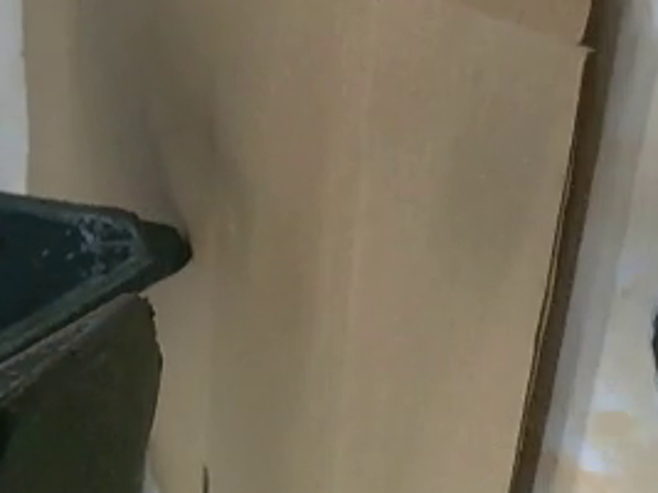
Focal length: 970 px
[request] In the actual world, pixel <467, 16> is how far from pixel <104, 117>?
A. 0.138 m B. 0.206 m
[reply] B. 0.206 m
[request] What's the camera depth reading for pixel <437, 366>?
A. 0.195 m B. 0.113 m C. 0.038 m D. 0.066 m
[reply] A. 0.195 m
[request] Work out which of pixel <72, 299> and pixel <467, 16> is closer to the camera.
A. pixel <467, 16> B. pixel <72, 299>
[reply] A. pixel <467, 16>
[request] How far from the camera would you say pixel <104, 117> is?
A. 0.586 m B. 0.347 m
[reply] B. 0.347 m
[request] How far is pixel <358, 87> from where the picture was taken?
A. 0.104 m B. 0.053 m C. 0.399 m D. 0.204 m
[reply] D. 0.204 m
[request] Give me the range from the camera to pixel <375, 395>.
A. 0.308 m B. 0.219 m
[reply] B. 0.219 m
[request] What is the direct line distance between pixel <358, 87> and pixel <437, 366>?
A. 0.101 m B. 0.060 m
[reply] B. 0.060 m
